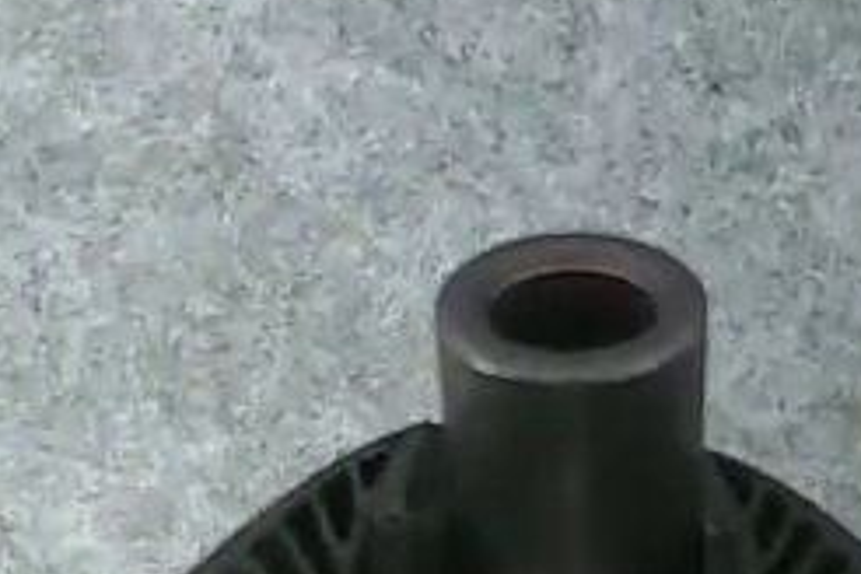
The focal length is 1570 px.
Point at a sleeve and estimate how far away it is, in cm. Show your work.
Pixel: (568, 404)
Edge pixels: (453, 496), (701, 491)
Apparent size = √((701 - 453)² + (496 - 491)²) = 248 px
Actual size ≈ 1.9 cm
Depth = focal length × actual size / apparent size = 1570 × 1.9 / 248 = 12.0 cm
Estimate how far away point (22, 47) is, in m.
0.25
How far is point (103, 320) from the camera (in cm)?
24.9
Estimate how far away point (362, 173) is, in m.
0.24
